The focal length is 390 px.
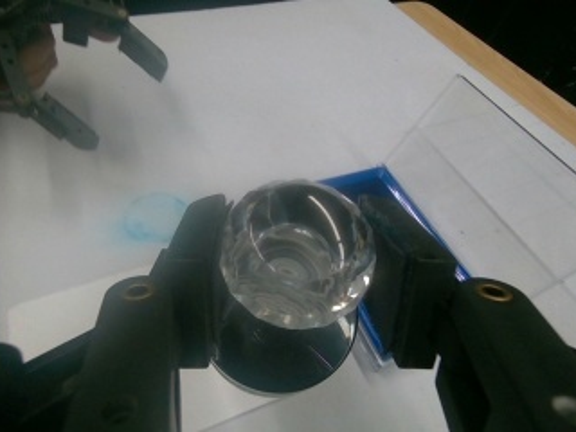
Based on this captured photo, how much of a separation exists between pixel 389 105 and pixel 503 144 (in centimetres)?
16.5

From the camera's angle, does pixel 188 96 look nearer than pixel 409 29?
Yes

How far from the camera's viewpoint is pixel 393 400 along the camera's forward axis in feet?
0.72

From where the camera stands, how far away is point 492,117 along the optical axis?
0.824ft

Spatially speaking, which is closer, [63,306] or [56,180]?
[63,306]

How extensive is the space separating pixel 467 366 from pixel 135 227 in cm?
24.1

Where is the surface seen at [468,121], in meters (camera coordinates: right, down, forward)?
(0.117, -0.062, 0.263)

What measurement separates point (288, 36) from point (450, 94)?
249 mm

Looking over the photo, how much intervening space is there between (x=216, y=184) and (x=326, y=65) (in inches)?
8.29

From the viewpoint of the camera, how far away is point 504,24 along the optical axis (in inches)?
51.26

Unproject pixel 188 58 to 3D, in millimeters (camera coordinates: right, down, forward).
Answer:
(-105, -165, 402)

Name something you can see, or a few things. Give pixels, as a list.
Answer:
- clear stamp [297,254]

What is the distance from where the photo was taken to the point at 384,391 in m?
0.22

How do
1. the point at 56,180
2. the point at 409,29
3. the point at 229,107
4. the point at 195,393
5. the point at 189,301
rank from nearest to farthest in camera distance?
the point at 189,301 < the point at 195,393 < the point at 56,180 < the point at 229,107 < the point at 409,29

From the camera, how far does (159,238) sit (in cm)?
26.3

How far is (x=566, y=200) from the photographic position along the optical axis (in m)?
0.23

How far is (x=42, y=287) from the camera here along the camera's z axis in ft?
0.75

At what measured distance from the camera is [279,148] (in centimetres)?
33.5
